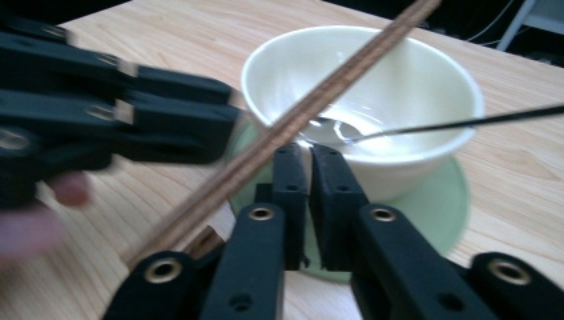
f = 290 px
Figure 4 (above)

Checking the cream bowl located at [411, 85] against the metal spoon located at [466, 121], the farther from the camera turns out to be the cream bowl.
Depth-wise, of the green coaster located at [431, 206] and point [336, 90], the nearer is point [336, 90].
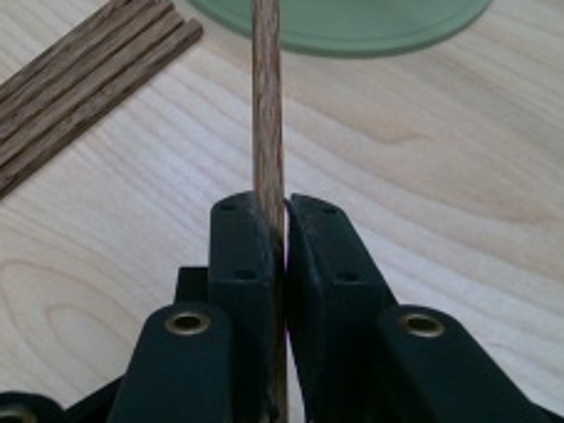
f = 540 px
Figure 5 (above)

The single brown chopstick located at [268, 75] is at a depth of 120 millimeters.
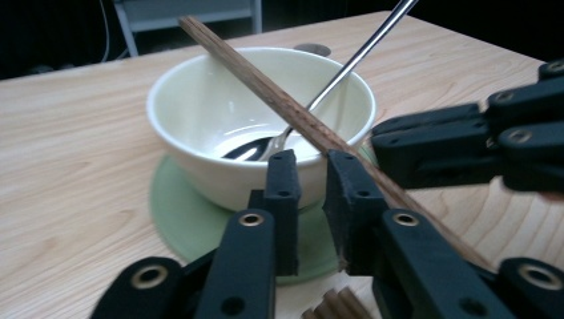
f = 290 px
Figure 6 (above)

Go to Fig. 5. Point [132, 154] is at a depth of 182 millimeters.
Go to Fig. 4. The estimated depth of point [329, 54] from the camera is 200 millimeters.
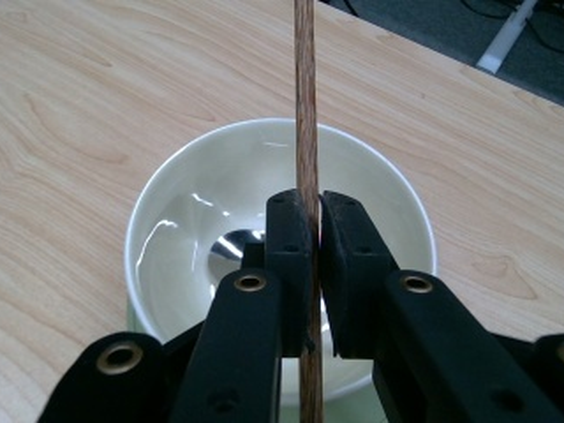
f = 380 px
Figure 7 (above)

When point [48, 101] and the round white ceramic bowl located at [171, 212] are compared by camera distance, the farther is point [48, 101].
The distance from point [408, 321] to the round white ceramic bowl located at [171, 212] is 133 millimeters.
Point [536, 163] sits 273 millimeters from the camera.
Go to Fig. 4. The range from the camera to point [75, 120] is 78 millimeters.
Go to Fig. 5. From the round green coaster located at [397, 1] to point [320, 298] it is 187 millimeters.
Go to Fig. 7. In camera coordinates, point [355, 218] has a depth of 91 millimeters.
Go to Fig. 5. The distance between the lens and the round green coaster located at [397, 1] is 230 millimeters.
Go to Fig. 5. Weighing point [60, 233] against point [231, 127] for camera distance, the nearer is point [60, 233].
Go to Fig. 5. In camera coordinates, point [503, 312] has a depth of 171 millimeters.
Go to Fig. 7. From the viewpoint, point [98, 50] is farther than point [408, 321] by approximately 239 millimeters.
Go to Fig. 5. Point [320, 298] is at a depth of 77 millimeters.
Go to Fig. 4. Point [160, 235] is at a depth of 79 millimeters.
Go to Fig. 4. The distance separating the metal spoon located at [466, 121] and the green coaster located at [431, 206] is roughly 68 millimeters.
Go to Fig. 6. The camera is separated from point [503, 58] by 384 millimeters.
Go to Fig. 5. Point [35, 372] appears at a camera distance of 143 millimeters.
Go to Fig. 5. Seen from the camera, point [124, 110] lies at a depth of 191 millimeters.
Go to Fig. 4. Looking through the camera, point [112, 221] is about 172 millimeters away.
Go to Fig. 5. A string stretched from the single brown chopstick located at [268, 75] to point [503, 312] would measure 106 millimeters.
